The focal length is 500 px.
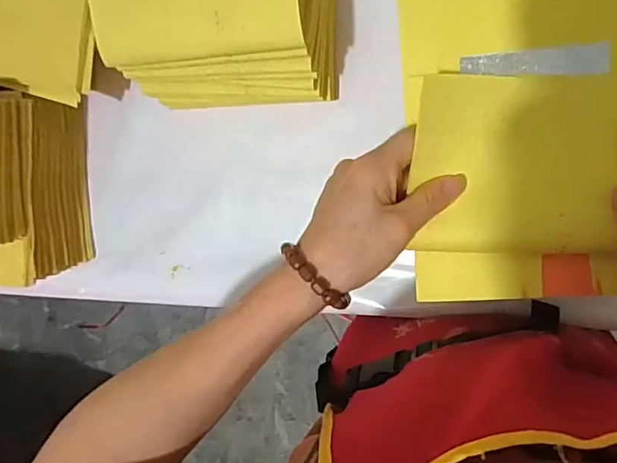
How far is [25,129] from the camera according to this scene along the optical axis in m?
0.48

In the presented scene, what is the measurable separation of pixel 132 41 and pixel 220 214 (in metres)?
0.18

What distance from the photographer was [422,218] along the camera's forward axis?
284 millimetres

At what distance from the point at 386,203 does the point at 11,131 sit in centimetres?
34.8

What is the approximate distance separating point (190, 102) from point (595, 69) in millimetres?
330

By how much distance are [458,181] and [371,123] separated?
0.663 feet

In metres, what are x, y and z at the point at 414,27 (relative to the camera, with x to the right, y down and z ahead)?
(0.070, -0.130, 0.314)

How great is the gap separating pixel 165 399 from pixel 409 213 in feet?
0.57

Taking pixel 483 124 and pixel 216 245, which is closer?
pixel 483 124

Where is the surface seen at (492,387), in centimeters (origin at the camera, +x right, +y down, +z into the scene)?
(9.5, 8.0, 24.0)

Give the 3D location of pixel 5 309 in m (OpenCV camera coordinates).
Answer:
(-0.947, 0.253, 1.780)

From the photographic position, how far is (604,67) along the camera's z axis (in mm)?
282

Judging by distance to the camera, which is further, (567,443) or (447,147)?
(447,147)

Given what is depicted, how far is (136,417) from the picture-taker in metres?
0.30

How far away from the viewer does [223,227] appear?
52.6 centimetres

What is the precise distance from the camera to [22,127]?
1.562 feet

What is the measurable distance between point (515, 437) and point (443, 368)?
117 millimetres

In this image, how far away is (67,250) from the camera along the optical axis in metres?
0.52

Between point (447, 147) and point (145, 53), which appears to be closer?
point (447, 147)

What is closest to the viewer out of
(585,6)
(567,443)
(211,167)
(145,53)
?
(567,443)

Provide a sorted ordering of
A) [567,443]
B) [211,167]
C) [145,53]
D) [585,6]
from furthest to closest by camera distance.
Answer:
[211,167]
[145,53]
[585,6]
[567,443]

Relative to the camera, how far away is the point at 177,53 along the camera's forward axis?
0.40 m

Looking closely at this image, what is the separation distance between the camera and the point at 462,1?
0.31m
